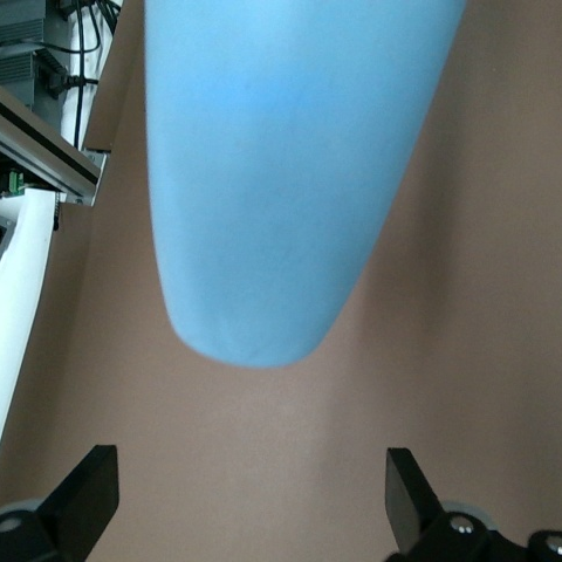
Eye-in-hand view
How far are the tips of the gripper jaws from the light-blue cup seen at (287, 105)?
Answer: That's about 11.9 cm.
